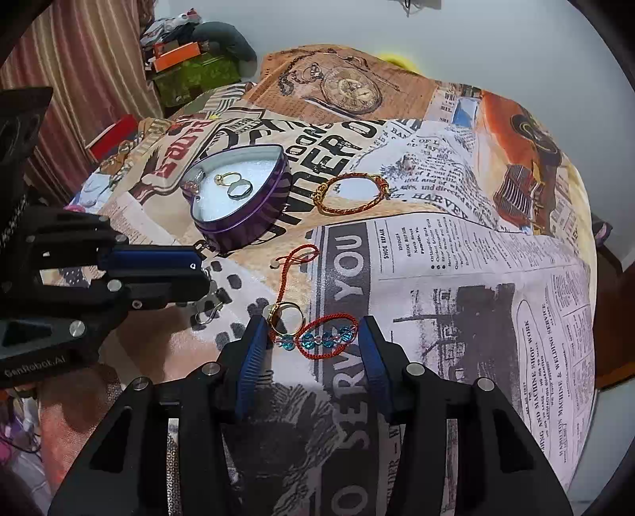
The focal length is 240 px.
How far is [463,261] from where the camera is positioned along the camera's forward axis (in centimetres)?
13.3

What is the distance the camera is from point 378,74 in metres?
0.434

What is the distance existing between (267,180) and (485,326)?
0.609 ft

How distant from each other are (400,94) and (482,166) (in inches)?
12.38

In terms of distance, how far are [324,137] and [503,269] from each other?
0.714 ft

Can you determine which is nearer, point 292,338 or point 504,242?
point 292,338

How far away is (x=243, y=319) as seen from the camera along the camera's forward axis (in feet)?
0.396

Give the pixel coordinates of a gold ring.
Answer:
(287, 316)

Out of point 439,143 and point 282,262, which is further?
point 439,143

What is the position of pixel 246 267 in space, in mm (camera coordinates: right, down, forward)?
(-36, 3, 137)

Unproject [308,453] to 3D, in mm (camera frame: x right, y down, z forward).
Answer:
(0, 79, 79)

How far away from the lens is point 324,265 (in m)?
0.131

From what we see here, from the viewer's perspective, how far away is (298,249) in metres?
0.140

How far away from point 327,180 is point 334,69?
15.13 inches

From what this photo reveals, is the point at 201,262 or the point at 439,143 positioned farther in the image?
the point at 439,143

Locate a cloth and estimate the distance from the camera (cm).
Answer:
(457, 254), 13.6 cm

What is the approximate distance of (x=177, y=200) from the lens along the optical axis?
9.11 inches

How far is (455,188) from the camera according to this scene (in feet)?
0.555

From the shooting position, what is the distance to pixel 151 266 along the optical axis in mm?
109
